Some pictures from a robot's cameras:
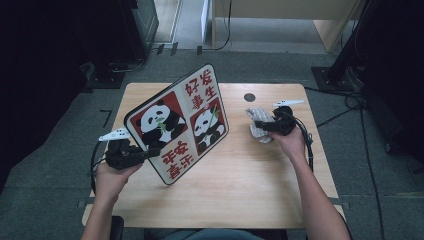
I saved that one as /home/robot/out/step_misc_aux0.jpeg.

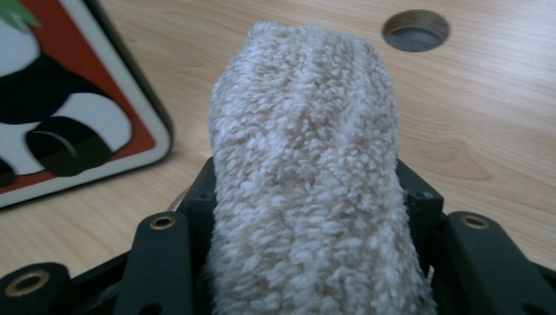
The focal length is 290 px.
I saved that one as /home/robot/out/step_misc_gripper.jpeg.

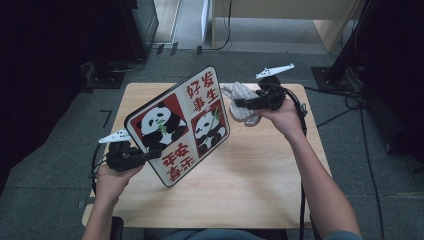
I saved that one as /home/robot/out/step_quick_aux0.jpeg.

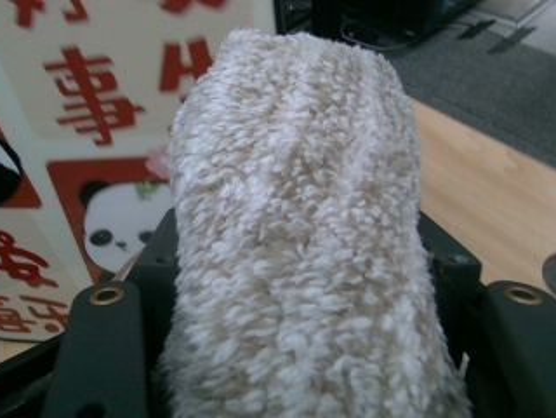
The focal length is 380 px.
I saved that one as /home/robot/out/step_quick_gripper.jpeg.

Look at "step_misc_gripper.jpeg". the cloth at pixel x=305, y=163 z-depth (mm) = 71
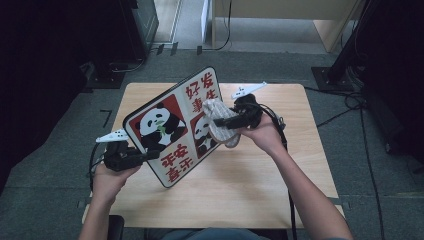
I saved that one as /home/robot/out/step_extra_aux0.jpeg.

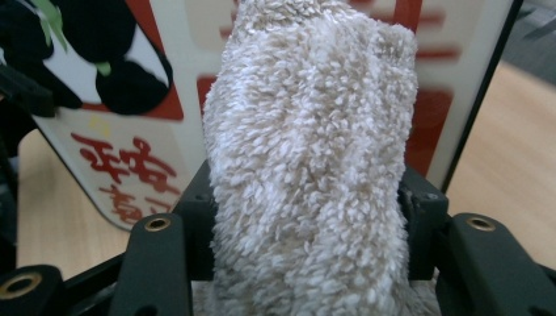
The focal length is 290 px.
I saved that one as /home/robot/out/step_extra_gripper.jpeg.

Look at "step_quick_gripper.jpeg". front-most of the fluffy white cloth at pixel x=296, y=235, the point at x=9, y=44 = fluffy white cloth at pixel x=296, y=235
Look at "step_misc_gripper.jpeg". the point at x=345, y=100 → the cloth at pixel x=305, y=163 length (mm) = 24
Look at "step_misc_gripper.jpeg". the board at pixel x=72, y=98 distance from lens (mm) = 168
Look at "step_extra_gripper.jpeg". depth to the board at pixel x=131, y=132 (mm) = 202
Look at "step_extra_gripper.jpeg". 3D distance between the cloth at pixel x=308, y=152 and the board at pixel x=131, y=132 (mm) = 173
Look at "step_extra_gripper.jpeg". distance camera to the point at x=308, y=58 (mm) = 75
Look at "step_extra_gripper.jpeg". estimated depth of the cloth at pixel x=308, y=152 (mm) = 70
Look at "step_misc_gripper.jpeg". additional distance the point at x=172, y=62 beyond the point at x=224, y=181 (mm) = 192
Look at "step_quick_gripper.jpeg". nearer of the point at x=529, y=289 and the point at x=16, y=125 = point at x=529, y=289
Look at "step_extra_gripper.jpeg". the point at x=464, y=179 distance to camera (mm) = 271
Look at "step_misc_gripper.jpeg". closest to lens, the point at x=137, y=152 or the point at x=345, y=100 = point at x=345, y=100
